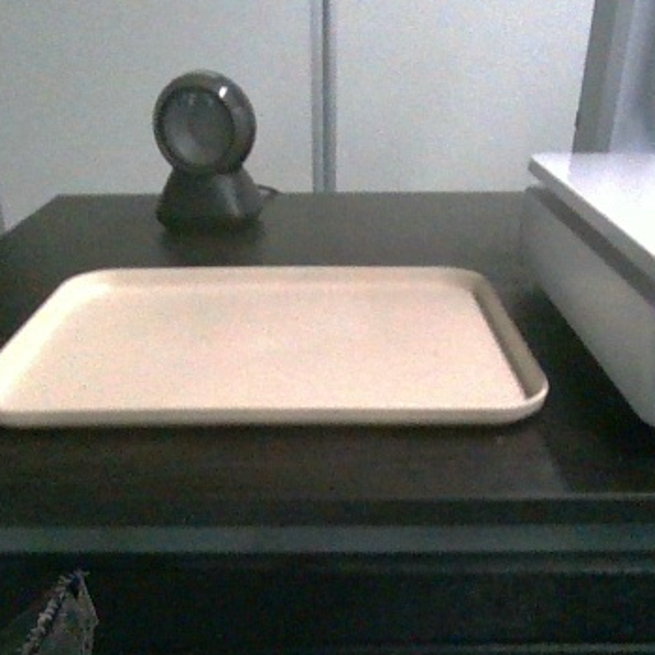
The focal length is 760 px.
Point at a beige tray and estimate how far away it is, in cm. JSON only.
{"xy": [136, 344], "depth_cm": 47.4}
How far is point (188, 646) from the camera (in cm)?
35.3
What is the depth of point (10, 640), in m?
0.09
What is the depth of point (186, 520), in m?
0.33
